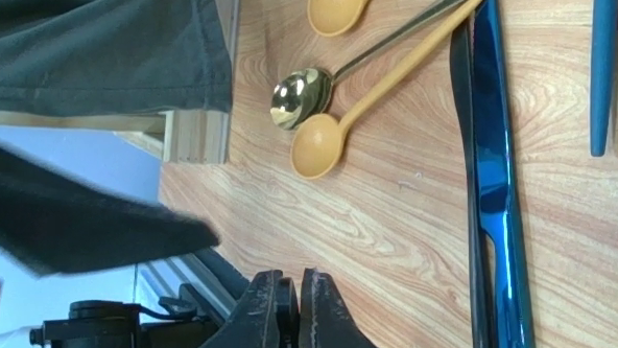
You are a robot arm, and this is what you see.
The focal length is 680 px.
what is distance of pixel (488, 217) to the camera
1: 630 mm 2: 1350 mm 3: 294 mm 4: 2895 mm
Answer: 3
closer to camera: pixel (346, 327) or pixel (114, 212)?
1: pixel (114, 212) 2: pixel (346, 327)
Answer: 2
distance from camera to pixel (157, 14)?
1: 233 mm 2: 481 mm
Answer: 2
How far off is pixel (62, 214) from pixel (51, 92)?
1: 225 mm 2: 487 mm 3: 104 mm 4: 48 mm
Answer: 1
Camera distance of pixel (469, 291)?
1: 142 mm 2: 301 mm 3: 67 mm
Answer: 2
How far off is pixel (157, 14) from pixel (488, 217)?
1: 295 mm 2: 157 mm
Answer: 1
How far away does pixel (51, 92) sit from the point where this was shot?
1: 200 mm 2: 427 mm 3: 910 mm
Answer: 2
Now find how far pixel (469, 291) is from pixel (114, 212).
1: 674 mm 2: 329 mm 3: 161 mm
Answer: 3
